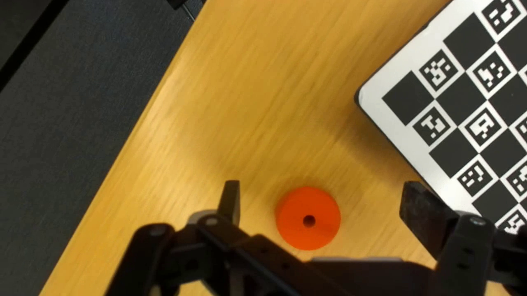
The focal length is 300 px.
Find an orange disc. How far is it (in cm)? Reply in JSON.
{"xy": [308, 213], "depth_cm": 17.1}
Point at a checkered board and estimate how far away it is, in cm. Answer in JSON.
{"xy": [441, 99], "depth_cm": 15.5}
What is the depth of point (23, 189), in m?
1.184
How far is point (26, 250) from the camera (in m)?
1.227
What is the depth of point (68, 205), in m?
1.212
